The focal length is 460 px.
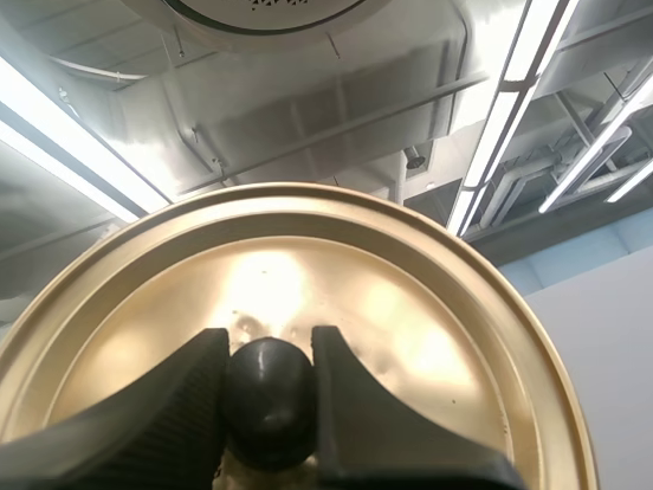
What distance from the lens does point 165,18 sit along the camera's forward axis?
129.8 cm

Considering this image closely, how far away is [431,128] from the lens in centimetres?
261.6

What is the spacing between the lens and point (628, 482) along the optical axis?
0.493m

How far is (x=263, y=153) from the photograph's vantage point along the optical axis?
94.50 inches

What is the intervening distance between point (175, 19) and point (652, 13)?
88.58 inches

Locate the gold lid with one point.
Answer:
(433, 303)

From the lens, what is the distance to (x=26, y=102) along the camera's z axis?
1495 millimetres

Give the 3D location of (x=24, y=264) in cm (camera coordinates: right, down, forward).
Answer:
(-187.7, 12.1, 282.2)

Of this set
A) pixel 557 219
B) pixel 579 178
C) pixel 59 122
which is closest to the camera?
pixel 59 122

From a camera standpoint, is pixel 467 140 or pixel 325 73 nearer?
pixel 325 73

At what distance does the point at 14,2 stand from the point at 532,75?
2419 millimetres

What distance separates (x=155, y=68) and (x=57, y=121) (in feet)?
2.668

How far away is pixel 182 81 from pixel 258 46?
0.778 meters

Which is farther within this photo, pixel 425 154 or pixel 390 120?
pixel 425 154

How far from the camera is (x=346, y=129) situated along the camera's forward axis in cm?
239.4

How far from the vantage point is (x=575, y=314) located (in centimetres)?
54.9

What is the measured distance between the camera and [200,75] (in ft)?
7.093

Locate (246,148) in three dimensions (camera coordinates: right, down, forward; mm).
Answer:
(-407, -494, 2335)
